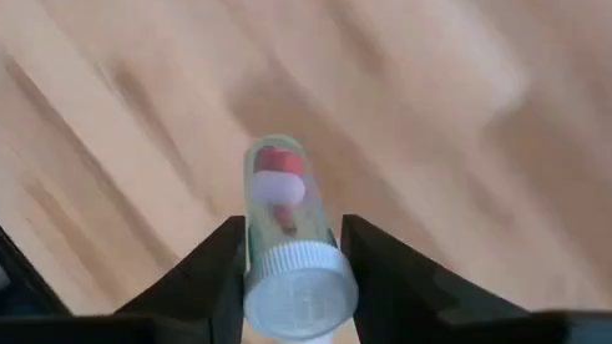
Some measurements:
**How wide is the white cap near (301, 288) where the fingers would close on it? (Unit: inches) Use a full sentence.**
Measured across, the white cap near (301, 288) comes to 0.9 in.

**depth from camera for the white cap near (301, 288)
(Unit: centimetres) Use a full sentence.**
The estimated depth of the white cap near (301, 288) from the camera is 8.3 cm.

